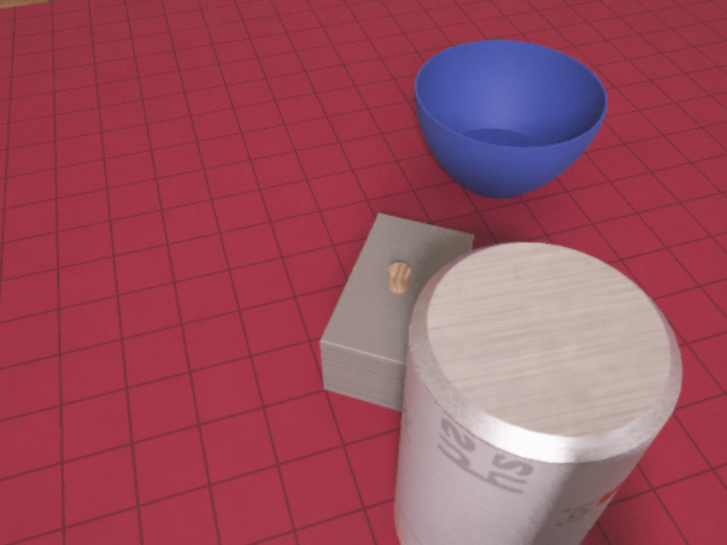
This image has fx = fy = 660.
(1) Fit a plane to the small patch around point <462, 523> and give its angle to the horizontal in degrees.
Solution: 90°
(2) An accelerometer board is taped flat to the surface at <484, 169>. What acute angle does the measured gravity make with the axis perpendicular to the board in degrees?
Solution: 73°
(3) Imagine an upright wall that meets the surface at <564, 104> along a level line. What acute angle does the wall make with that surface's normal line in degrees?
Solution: 68°
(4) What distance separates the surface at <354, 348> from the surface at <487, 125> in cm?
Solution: 20 cm
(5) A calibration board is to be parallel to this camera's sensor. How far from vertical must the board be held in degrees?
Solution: 49°
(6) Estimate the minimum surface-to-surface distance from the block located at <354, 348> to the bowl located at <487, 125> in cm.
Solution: 4 cm
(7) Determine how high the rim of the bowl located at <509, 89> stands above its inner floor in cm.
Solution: 5 cm
